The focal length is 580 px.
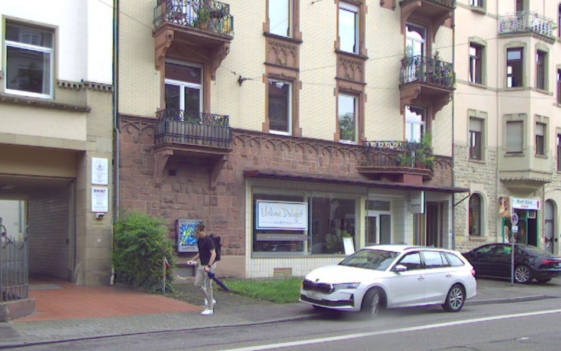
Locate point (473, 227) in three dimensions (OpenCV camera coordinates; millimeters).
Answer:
(9325, 2469, 29313)

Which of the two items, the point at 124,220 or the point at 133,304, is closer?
the point at 133,304

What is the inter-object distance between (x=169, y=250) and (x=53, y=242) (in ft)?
25.4

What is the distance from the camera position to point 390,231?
85.2 feet

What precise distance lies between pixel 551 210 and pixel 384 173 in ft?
44.8

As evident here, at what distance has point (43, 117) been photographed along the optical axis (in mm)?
16233

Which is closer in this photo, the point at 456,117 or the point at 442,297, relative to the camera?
the point at 442,297

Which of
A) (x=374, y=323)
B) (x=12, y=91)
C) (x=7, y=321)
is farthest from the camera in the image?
(x=12, y=91)

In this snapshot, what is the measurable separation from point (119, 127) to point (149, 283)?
17.7 ft

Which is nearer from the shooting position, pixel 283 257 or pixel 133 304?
pixel 133 304

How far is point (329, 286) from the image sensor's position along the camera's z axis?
11909 millimetres

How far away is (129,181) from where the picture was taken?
58.7 feet

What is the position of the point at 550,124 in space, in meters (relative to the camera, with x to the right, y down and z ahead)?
(14.41, -2.52, 33.34)

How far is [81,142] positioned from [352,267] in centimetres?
913

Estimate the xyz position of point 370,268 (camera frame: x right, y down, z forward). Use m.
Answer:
(1.86, 1.89, 12.28)

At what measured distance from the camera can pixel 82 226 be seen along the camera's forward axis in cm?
1664

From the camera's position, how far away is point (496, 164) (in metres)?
29.8

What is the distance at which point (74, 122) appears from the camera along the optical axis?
55.0 ft

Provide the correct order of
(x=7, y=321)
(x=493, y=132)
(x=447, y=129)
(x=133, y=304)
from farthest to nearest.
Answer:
(x=493, y=132) > (x=447, y=129) > (x=133, y=304) > (x=7, y=321)

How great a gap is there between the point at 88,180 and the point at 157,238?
11.3 feet

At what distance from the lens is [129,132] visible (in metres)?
18.1

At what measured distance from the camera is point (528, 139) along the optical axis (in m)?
29.8

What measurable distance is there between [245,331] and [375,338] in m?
2.11
